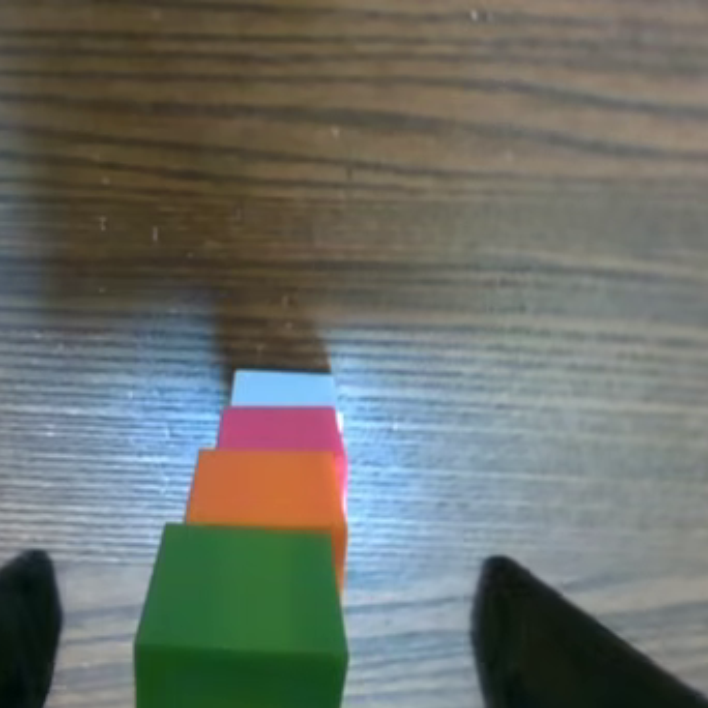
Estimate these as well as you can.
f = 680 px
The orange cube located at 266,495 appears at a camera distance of 114 mm.
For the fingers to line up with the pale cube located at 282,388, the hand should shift 3 mm to the right.
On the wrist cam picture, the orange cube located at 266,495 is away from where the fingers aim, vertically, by 3 mm up.
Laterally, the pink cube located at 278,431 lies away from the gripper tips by 2 mm to the right.
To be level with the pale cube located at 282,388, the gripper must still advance 80 mm.
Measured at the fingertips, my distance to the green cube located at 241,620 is 16 mm.
